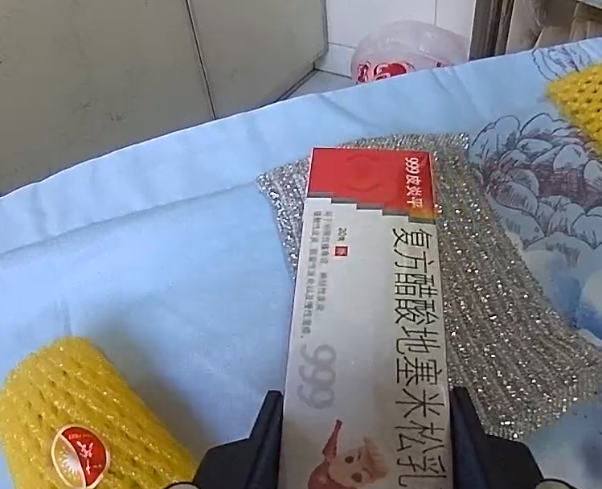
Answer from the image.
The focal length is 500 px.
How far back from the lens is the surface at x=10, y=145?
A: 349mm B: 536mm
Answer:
B
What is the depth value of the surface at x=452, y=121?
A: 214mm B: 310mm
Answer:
A
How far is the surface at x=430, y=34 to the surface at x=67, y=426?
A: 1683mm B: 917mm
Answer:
B
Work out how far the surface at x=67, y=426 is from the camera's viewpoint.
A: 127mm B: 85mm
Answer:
A
